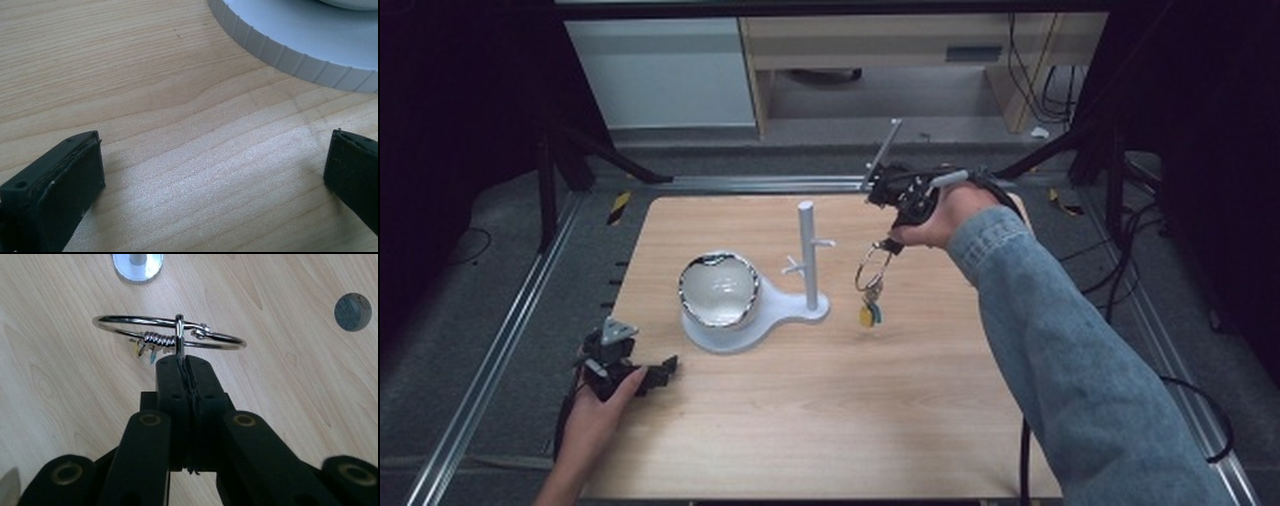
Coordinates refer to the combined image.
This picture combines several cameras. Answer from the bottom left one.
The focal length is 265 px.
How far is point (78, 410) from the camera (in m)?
0.318
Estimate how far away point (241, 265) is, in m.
0.326
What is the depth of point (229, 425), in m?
0.072
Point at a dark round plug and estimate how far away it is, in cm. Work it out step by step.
Pixel: (353, 310)
Edges: (353, 293), (353, 331)
Size in the image = 331 - 293 = 38 px
Real size ~ 4.9 cm
Distance = focal length * real size / size in the image = 265 * 4.9 / 38 = 34.2 cm
